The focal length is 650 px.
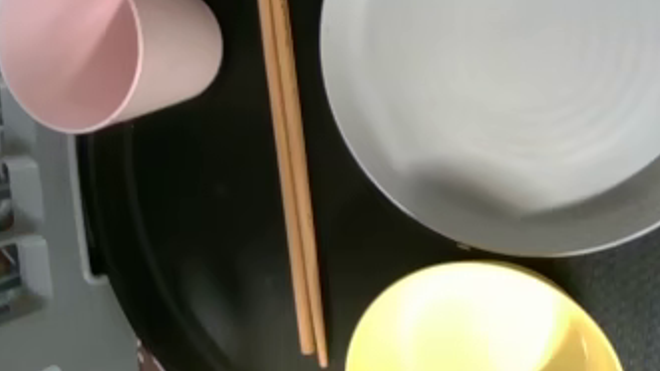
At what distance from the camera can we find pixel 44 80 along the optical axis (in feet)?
0.947

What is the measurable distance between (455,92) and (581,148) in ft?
0.202

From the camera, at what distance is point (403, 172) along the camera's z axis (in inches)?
12.17

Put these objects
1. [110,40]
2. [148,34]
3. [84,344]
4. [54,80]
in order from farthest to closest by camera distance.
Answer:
[84,344] → [110,40] → [54,80] → [148,34]

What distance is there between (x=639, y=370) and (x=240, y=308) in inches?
8.06

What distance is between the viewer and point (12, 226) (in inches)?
12.71

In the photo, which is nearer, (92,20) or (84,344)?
(92,20)

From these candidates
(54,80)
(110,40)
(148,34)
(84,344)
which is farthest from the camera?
(84,344)

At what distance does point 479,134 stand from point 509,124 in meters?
0.014

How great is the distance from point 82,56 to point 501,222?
0.690 ft

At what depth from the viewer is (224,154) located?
1.151 feet

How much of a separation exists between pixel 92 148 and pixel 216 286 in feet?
0.333

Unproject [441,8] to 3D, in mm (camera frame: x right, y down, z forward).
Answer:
(52, -81, 295)

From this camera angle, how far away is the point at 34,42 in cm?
29.0

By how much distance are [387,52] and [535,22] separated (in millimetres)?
69

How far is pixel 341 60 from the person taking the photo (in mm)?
306

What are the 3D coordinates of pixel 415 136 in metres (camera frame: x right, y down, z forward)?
(0.041, -0.024, 0.309)

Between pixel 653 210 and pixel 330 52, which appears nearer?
pixel 653 210

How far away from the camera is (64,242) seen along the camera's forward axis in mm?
343

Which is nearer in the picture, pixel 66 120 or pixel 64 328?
pixel 66 120

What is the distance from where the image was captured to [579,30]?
0.275 m

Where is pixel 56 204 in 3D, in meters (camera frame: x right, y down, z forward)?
(-0.140, 0.010, 0.337)

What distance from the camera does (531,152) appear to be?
29.1cm
